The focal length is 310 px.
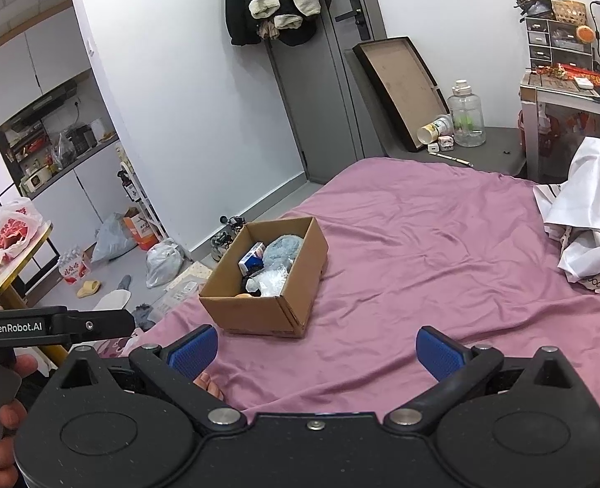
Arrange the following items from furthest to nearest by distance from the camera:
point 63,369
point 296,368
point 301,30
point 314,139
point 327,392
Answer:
point 314,139 > point 301,30 > point 296,368 > point 327,392 > point 63,369

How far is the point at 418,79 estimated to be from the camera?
1034mm

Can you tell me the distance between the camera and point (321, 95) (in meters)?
1.544

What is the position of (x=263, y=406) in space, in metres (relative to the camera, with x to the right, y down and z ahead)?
(-0.050, 0.213, 0.365)

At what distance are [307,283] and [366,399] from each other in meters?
0.209

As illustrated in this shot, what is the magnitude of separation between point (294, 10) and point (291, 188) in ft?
3.655

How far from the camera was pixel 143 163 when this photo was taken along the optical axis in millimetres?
1349

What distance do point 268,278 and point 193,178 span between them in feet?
3.998

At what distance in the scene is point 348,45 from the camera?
4.031 ft

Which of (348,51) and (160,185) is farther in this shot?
(160,185)

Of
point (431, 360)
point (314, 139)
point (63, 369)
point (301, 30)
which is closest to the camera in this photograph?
point (63, 369)

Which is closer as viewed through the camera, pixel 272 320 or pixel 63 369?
pixel 63 369

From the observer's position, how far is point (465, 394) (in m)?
0.061

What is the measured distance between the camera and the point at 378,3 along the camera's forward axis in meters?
0.982

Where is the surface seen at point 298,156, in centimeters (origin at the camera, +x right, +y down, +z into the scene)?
(-1.2, -57.0, 195.6)

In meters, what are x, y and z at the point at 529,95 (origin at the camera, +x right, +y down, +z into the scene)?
(0.506, -0.340, 0.489)

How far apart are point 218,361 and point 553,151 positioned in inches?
41.89

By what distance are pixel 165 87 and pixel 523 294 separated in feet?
5.225

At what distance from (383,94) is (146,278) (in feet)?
4.808

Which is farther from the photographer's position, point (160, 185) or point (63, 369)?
point (160, 185)

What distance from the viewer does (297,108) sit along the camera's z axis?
1.729m

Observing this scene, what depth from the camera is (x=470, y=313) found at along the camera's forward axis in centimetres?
37.8

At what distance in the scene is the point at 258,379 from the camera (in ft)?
1.409
